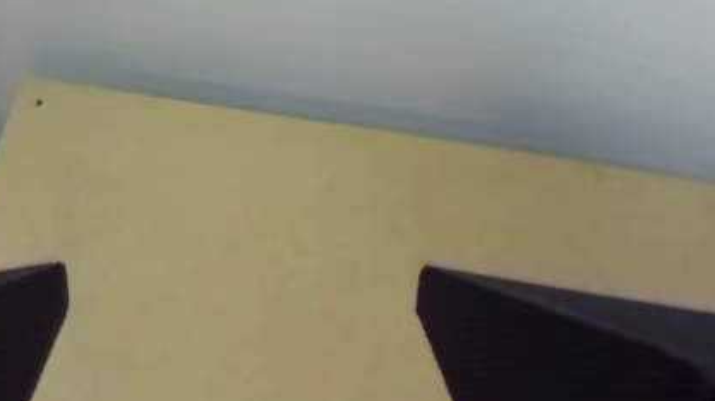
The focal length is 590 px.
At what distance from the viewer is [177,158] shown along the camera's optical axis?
0.509m

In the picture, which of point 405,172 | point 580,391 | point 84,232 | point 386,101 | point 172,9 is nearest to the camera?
point 580,391

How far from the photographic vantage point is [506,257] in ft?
1.770

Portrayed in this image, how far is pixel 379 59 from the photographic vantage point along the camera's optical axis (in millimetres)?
566

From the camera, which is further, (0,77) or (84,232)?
(0,77)

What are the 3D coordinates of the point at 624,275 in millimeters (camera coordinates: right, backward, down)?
(277, -563, 81)

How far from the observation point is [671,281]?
1.885ft

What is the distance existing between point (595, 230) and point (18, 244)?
548 millimetres

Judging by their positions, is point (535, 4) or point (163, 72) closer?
point (535, 4)

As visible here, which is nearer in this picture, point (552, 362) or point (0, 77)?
point (552, 362)

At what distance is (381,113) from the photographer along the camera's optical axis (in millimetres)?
638

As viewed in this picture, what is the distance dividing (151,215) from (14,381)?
16.40 inches

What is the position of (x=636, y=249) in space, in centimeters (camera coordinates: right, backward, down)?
(30.1, -58.3, 5.8)

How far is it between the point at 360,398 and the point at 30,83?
425mm

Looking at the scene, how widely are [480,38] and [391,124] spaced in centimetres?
15.2

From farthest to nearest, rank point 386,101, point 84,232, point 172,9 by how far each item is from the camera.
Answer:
point 386,101
point 172,9
point 84,232

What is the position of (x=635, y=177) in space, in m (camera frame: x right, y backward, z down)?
(0.326, -0.636, -0.018)

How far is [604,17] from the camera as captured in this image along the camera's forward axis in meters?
0.524

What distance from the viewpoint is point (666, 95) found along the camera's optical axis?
0.622 m

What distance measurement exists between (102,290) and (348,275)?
0.662 ft

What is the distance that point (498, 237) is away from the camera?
55.0 centimetres

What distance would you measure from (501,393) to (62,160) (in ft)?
1.600

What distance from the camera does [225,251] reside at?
47.7 centimetres
